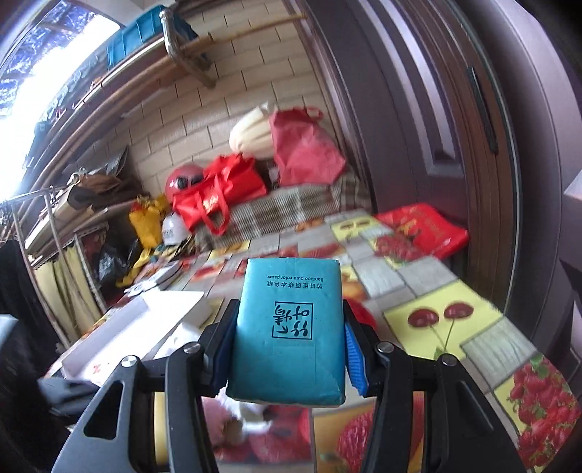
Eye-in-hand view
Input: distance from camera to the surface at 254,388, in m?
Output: It's about 0.076 m away.
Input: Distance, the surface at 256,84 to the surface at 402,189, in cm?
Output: 92.2 cm
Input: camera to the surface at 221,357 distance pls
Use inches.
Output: Looks like 3.0 in.
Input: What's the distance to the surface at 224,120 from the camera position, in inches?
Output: Close to 41.3 in.
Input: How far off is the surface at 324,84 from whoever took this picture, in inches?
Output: Estimated at 31.6 in.
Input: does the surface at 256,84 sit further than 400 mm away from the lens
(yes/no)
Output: Yes
